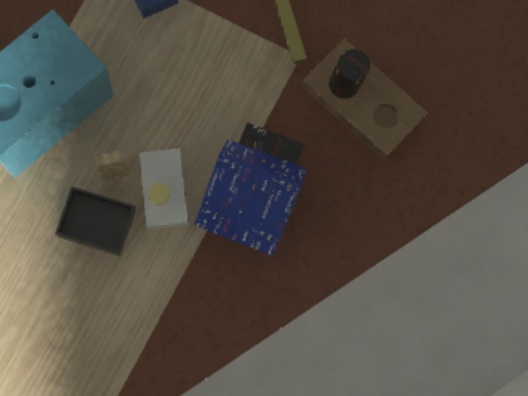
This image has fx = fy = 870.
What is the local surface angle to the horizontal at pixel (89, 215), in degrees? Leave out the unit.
0

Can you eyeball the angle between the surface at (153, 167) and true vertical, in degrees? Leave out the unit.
90

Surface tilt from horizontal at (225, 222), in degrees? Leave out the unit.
38

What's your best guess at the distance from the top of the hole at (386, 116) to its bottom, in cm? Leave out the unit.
0.7

